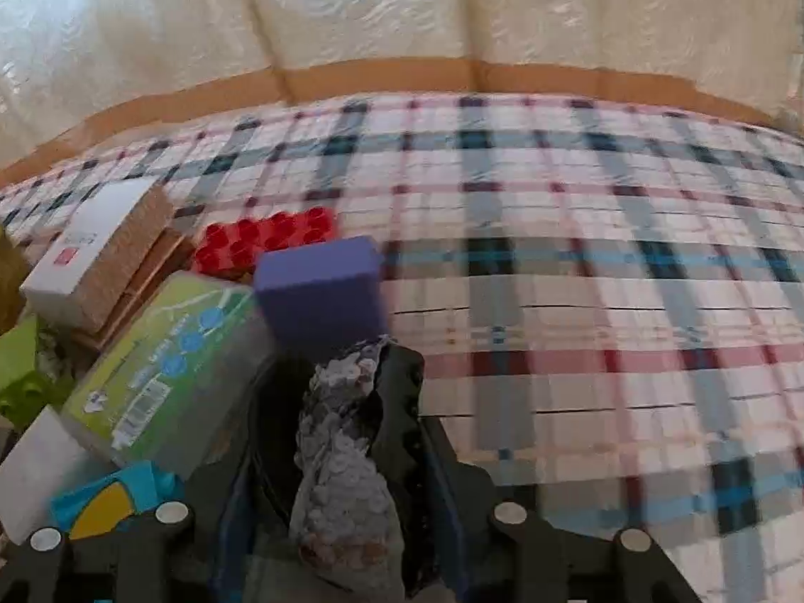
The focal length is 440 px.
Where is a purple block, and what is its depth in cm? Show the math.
Pixel: (318, 294)
Edge pixels: (262, 312), (380, 290)
Apparent span = sqrt((380 - 262)^2 + (312 - 290)^2) = 120 px
True span: about 3.8 cm
Distance from the camera = focal length * true span / apparent span = 440 * 3.8 / 120 = 13.9 cm
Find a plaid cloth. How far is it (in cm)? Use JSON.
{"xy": [649, 313], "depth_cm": 14.1}
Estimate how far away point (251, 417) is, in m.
0.101
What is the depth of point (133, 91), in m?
0.334
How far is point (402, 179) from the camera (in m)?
0.226
